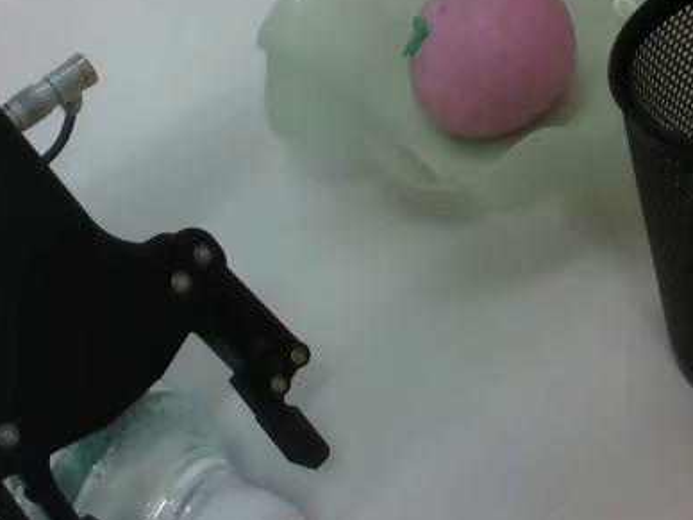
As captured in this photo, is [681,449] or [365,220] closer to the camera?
[681,449]

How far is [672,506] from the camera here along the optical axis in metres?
0.299

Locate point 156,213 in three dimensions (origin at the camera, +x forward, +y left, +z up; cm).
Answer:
(47.3, 8.4, 2.1)

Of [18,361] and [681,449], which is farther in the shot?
[681,449]

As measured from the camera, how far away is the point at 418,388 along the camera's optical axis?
355 millimetres

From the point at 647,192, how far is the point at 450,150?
155 mm

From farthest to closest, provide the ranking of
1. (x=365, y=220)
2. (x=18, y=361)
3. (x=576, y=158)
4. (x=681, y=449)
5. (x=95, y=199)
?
(x=95, y=199), (x=365, y=220), (x=576, y=158), (x=681, y=449), (x=18, y=361)

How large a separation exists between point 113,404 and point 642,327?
166mm

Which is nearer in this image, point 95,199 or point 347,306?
point 347,306

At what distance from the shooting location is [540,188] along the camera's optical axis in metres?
0.389

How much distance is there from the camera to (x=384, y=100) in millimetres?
449

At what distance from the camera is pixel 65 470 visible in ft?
1.030

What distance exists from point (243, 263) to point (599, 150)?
0.484 feet

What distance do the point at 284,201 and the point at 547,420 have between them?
163 millimetres

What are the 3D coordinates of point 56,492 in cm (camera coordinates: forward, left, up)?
(27.8, 7.5, -6.0)

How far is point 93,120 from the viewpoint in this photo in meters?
0.547

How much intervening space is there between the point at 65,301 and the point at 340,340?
0.132 metres

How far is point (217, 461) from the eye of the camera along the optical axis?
309mm

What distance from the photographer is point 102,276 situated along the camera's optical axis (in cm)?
27.5

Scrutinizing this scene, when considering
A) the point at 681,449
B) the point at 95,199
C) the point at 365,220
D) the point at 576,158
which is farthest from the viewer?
the point at 95,199

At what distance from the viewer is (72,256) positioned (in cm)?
27.1

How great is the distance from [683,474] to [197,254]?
0.146 metres

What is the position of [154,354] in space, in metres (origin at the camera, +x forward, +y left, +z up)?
(0.284, 0.051, -0.025)
